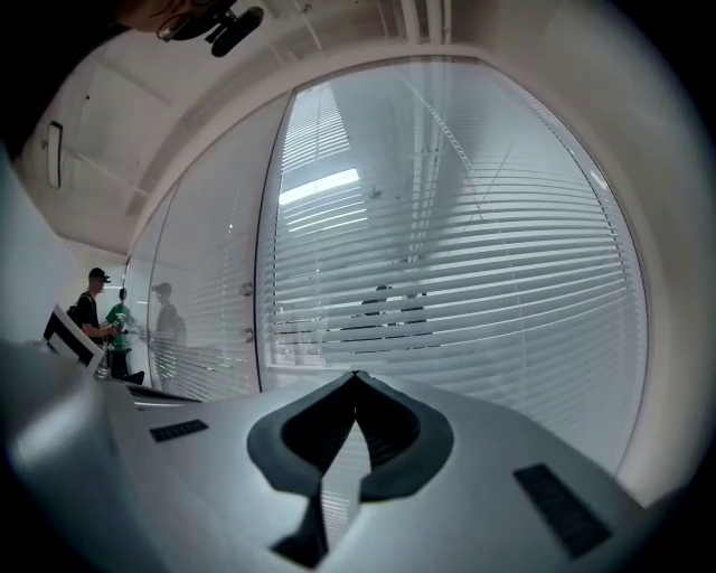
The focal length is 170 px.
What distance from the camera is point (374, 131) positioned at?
1.225 ft

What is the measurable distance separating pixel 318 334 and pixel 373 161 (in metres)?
0.409

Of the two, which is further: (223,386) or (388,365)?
(223,386)

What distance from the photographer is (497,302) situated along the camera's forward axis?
23.8 cm

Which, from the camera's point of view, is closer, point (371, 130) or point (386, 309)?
point (386, 309)

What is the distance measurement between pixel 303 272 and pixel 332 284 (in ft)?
0.240

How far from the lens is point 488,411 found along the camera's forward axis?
201 mm

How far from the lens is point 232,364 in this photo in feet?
1.153

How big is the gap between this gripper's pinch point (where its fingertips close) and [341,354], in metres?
0.198

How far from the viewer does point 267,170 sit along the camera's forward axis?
17.40 inches

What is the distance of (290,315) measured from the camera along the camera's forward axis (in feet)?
1.093

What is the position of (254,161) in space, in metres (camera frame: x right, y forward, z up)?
(-0.390, 0.489, 0.468)

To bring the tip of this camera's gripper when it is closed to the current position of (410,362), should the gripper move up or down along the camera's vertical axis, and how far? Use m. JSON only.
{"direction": "down", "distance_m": 0.072}

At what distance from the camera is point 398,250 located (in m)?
0.300

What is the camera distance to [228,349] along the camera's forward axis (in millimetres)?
362

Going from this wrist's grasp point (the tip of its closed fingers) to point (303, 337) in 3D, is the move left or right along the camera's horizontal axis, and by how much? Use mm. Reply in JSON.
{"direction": "left", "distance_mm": 101}

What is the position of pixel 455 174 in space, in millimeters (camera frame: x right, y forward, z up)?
(211, 296, 244)

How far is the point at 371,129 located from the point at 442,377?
621 mm

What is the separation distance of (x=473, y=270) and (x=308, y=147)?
56.2 cm

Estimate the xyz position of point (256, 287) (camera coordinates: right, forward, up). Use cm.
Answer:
(-23.9, 36.3, -0.2)

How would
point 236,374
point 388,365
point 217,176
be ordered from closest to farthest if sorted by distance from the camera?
point 388,365 < point 236,374 < point 217,176

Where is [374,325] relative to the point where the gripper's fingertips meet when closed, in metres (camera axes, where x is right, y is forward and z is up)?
(0.034, 0.182, -0.014)

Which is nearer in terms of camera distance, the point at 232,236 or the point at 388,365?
the point at 388,365

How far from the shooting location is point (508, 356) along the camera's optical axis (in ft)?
0.708

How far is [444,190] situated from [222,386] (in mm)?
734

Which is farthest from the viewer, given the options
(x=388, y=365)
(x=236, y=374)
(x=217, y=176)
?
(x=217, y=176)

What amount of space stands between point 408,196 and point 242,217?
470 millimetres
